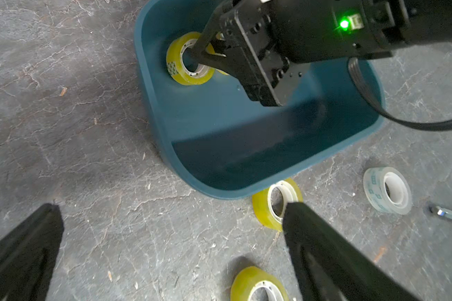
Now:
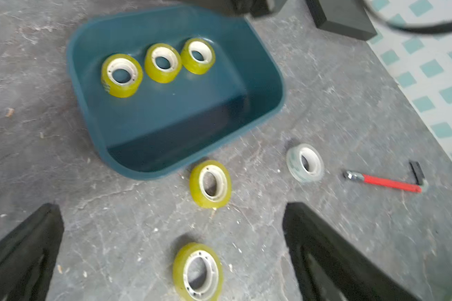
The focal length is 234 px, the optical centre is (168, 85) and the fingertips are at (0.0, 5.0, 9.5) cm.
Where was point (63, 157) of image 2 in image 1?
[117, 149]
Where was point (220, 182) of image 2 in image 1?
[288, 200]
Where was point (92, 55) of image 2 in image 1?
[157, 34]
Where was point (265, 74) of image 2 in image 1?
[352, 84]
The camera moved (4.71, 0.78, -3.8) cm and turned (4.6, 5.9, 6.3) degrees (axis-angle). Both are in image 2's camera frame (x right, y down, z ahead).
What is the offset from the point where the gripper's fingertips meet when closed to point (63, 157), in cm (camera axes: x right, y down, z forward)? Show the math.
In image 1: (117, 149)
Lens distortion: small
Corrected for the turn = (117, 149) rotated by (-4.6, -5.9, -6.3) degrees = (98, 179)
Disparity in x = 98 − 63 = 35 px
Pixels from centre = 98 − 168 = -70 px
Depth = (focal length × move right − pixels from centre × move ahead) ÷ disparity = (234 × 4.71 − (-70) × (-3.8)) ÷ 35 = (1102.14 − 266) ÷ 35 = 836.14 ÷ 35 = 23.9 cm
Right of the camera ≈ -10.7 cm
Down from the camera ≈ 6.9 cm
Offset = (right, down, depth) − fingertips = (-10.7, 6.9, 23.9) − (0.0, 5.0, 9.5) = (-10.7, 1.9, 14.4) cm
Would the fingertips close on that exact spot? no
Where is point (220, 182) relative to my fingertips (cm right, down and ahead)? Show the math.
In image 1: (288, 200)
Lens distortion: small
Corrected for the turn = (288, 200) rotated by (-4.6, -5.9, -6.3) degrees = (276, 205)
Disparity in x = 276 − 220 = 56 px
Pixels from centre = 276 − 168 = 108 px
Depth = (focal length × move right − pixels from centre × move ahead) ÷ disparity = (234 × 4.71 − 108 × (-3.8)) ÷ 56 = (1102.14 − (-410.4)) ÷ 56 = 1512.54 ÷ 56 = 27.0 cm
Right of the camera ≈ 6.0 cm
Down from the camera ≈ 10.5 cm
Offset = (right, down, depth) − fingertips = (6.0, 10.5, 27.0) − (0.0, 5.0, 9.5) = (6.0, 5.5, 17.5) cm
Would the fingertips close on that exact spot? no
